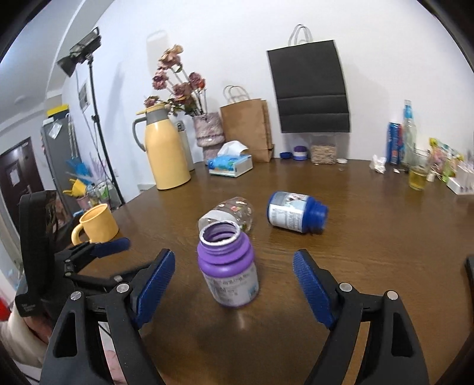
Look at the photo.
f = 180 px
(1) Find which of the purple bottle at column 227, row 266 and the round wooden table at column 370, row 237 lies farther from the camera.
Solution: the round wooden table
(2) How far back from the lens is the yellow thermos at column 166, row 154?
Solution: 587 mm
(3) i need the depth for the black bag at column 311, row 89
Solution: 471 mm
(4) I'd like to know the width of the purple bottle at column 227, row 266.
Solution: 57 mm
